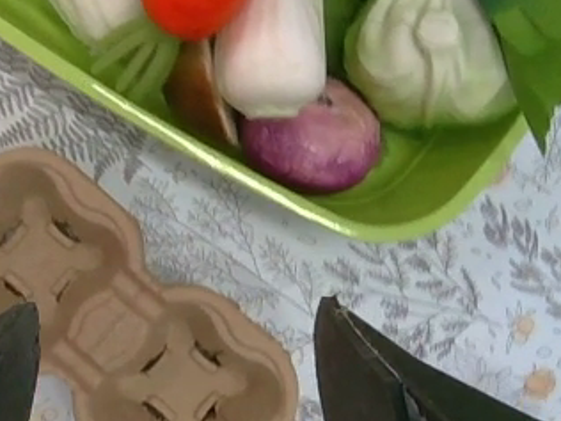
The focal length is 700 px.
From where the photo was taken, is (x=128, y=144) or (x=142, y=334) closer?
(x=142, y=334)

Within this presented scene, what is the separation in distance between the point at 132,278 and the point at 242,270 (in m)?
0.088

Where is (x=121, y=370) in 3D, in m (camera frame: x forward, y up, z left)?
(0.363, -0.085, 0.085)

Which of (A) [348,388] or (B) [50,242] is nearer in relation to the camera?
(A) [348,388]

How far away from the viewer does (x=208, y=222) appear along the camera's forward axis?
42.4cm

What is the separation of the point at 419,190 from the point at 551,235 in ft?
0.393

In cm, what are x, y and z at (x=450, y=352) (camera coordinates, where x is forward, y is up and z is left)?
(45.4, -8.9, -10.5)

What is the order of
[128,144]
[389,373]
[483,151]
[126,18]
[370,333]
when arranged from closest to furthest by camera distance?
[389,373], [370,333], [126,18], [483,151], [128,144]

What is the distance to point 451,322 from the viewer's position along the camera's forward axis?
0.454 metres

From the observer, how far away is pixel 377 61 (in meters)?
0.350

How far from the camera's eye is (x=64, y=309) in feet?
1.207

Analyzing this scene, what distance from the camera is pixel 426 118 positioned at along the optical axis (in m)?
0.363

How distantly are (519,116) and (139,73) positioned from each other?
7.59 inches

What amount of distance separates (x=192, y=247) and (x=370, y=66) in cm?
15.1

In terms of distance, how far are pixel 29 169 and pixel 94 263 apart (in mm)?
69

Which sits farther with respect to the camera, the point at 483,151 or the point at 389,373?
the point at 483,151

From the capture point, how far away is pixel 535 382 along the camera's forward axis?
46.4 cm

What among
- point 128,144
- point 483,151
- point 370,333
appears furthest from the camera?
point 128,144

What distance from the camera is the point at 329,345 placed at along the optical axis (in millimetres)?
138

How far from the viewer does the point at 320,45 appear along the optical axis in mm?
325

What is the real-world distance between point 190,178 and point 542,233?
8.87 inches

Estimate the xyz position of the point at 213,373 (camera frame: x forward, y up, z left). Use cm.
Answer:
(39.8, -9.4, 3.9)

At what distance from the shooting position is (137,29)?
13.06 inches
